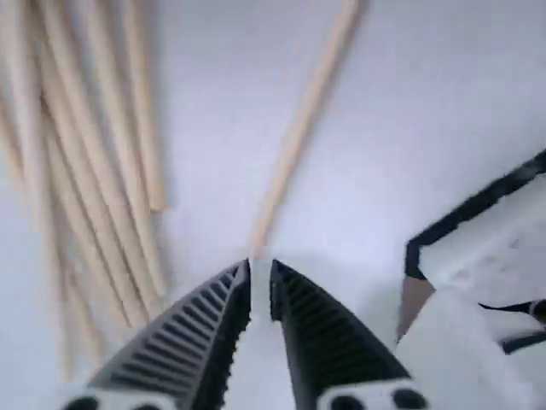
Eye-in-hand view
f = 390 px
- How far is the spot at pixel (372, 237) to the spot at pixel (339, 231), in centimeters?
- about 1.3 centimeters
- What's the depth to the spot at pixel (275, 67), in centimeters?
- about 12.2 centimeters
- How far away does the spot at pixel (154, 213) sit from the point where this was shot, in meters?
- about 0.141 meters
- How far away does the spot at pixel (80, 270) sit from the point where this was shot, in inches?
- about 6.0 inches
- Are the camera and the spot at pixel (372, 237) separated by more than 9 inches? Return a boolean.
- false
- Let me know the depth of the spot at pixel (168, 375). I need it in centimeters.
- about 8.6 centimeters
